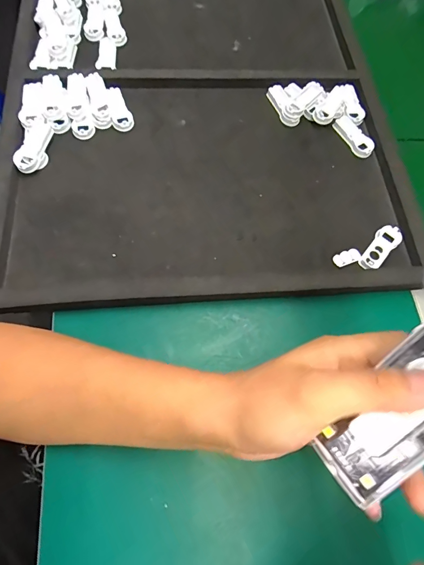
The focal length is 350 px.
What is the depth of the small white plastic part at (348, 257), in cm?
35.1
